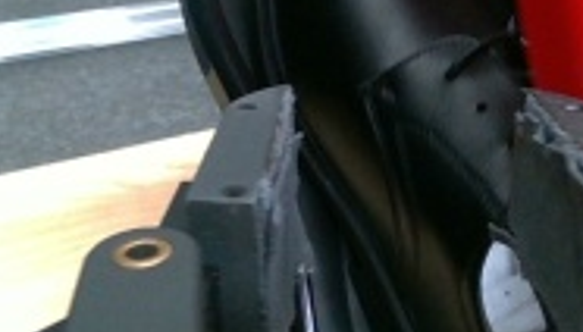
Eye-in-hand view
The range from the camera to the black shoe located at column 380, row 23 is 26 cm.
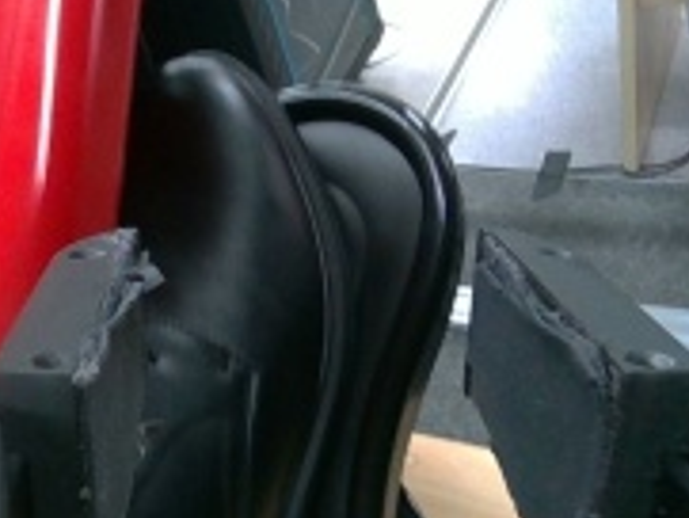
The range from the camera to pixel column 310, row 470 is 26 cm.
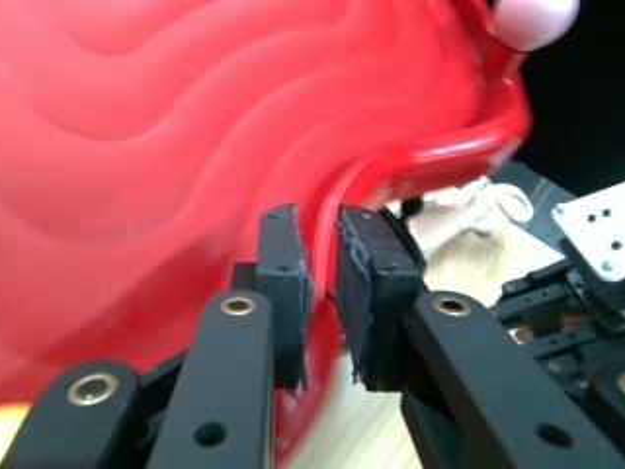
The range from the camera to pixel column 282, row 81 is 16 cm.
